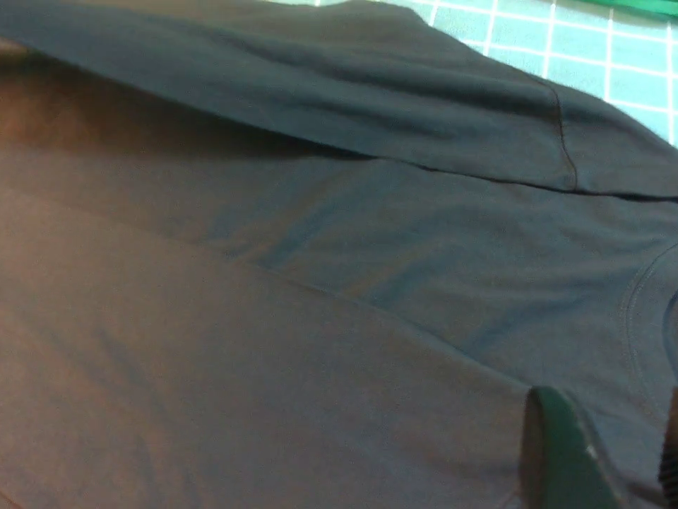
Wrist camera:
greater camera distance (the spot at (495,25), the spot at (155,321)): The spot at (495,25)
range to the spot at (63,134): 47.4 centimeters
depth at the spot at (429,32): 52.6 centimeters
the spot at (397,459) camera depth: 34.4 centimeters
